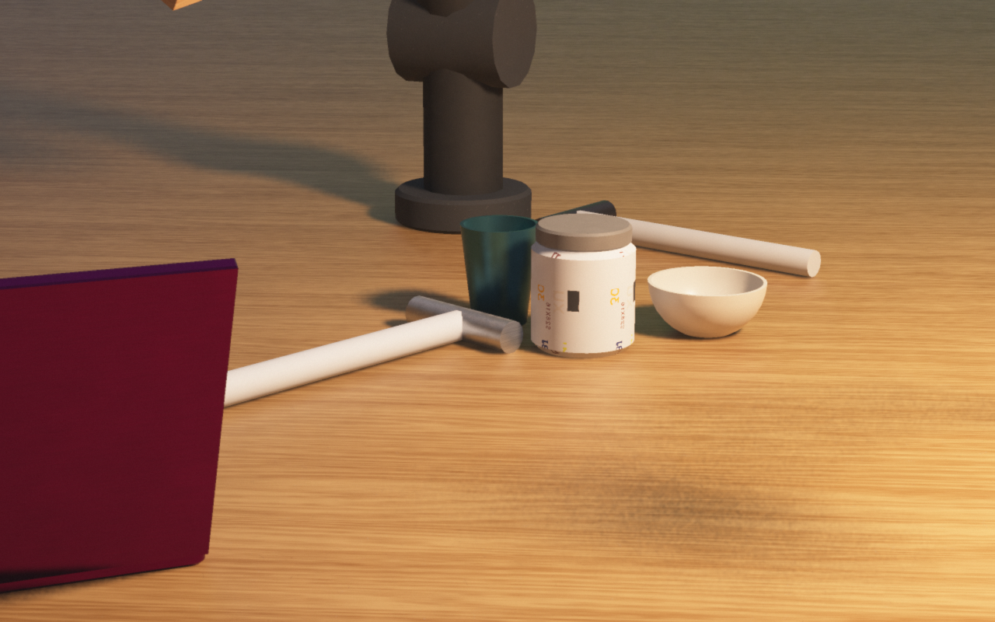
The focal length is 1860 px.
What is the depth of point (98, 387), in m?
0.958
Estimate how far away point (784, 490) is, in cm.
119.8
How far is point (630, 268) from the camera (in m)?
1.474
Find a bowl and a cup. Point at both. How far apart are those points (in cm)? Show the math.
Bowl: pixel (706, 309), depth ≈ 150.0 cm
Cup: pixel (499, 263), depth ≈ 153.7 cm
Difference across the image ≈ 17.1 cm
Depth difference = 153.7 - 150.0 = 3.7 cm
Straight-line distance = √(difference across the image² + depth difference²) = √(17.1² + 3.7²) = 17.5 cm
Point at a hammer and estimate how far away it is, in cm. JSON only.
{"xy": [712, 244], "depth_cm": 177.4}
